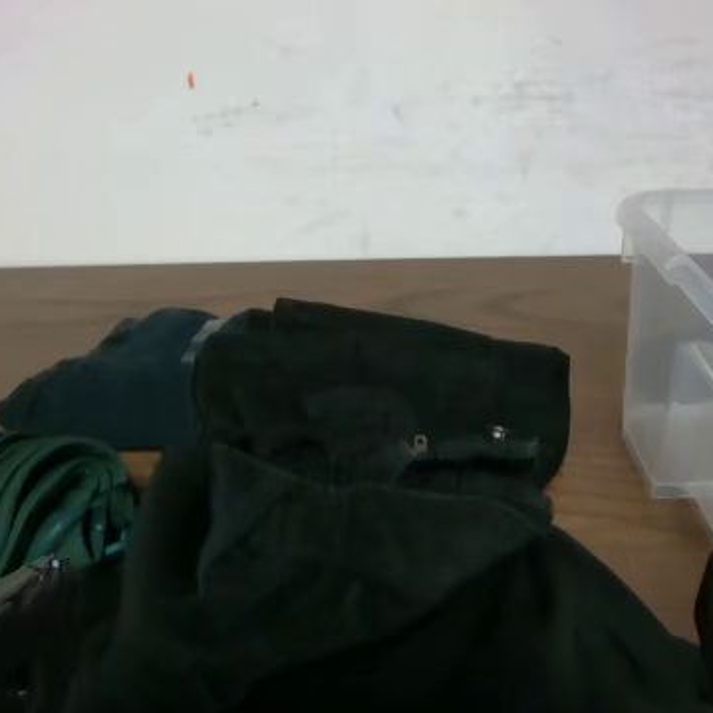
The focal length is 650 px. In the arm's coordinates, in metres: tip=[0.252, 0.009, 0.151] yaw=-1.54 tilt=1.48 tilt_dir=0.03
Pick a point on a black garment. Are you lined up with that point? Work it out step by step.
Black garment: at (108, 396)
Spot straight below the gripper: below the picture
Offset right in the picture: about -0.167 m
Offset up in the picture: about 0.260 m
Picture right, in the arm's axes = (cos(yaw), sin(yaw)) = (cos(-1.54), sin(-1.54)) = (0.031, -1.000)
Picture up, in the arm's axes = (-sin(yaw), cos(yaw)) = (1.000, 0.031)
Move = offset right * picture right + offset up * picture up = -0.167 * (0.031, -1.000) + 0.260 * (1.000, 0.031) = (0.255, 0.175) m
Goal = tip + move = (0.252, 0.009) + (0.255, 0.175) = (0.507, 0.184) m
Length of the move = sqrt(0.255^2 + 0.175^2) = 0.309 m
Lined up (within 0.02 m)? 0.309 >= 0.02, so no
